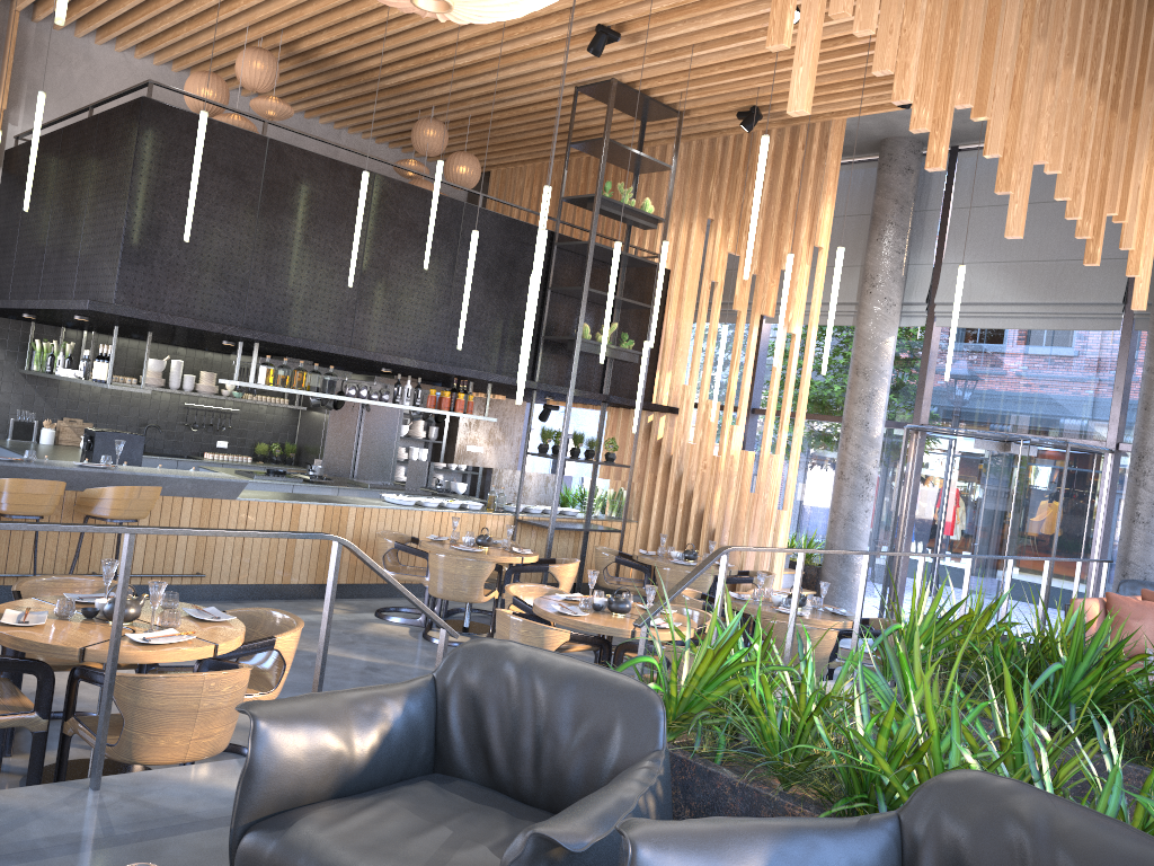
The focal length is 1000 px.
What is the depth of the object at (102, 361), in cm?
984.6
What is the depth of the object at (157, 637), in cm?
434.9
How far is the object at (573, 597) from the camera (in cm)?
694.7
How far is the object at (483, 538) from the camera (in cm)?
948.5
